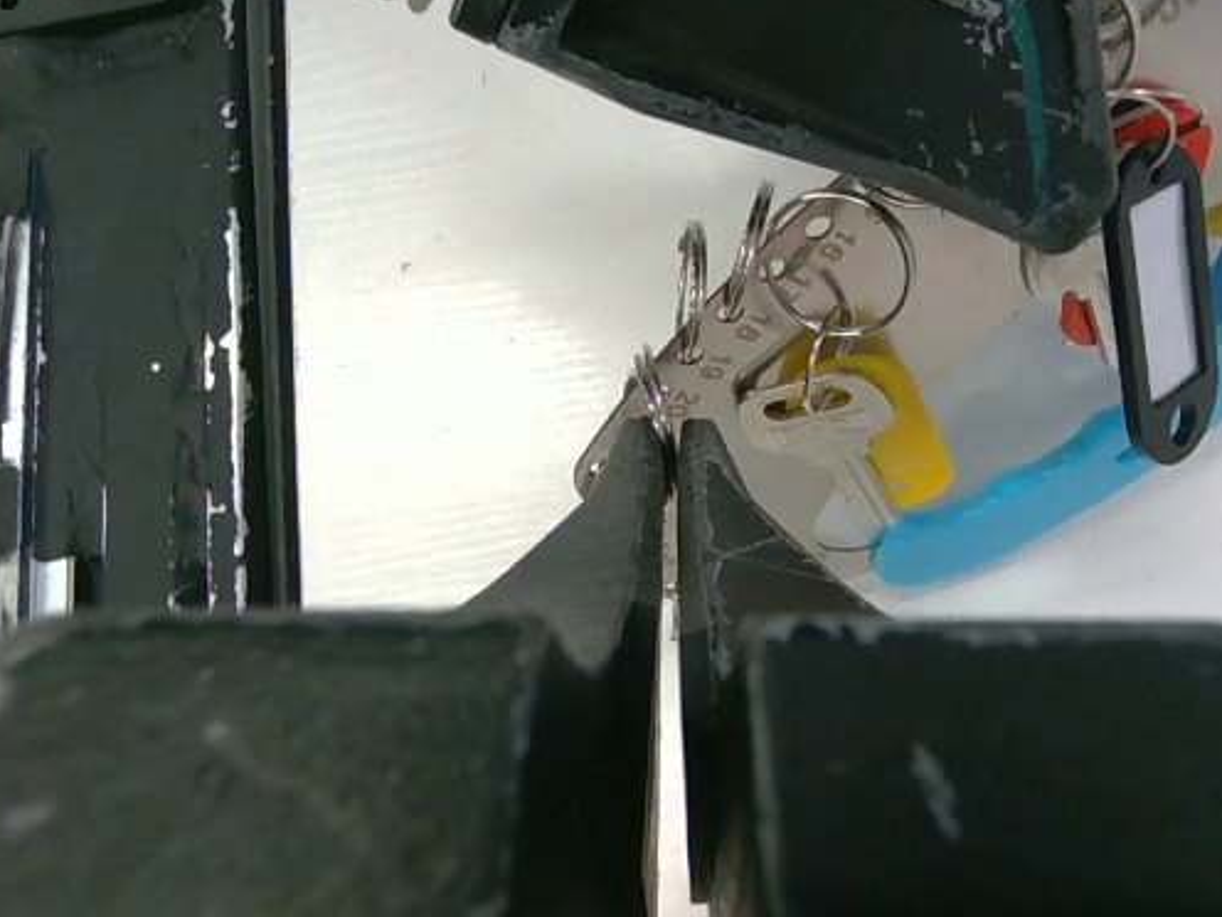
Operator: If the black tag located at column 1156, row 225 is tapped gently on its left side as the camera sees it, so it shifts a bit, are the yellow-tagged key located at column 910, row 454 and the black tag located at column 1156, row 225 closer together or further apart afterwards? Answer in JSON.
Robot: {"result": "further apart"}
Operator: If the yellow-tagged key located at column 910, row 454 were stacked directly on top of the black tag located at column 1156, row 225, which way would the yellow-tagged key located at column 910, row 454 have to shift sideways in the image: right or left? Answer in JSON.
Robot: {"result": "right"}
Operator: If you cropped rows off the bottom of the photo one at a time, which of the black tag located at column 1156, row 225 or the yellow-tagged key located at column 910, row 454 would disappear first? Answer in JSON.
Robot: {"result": "the yellow-tagged key"}
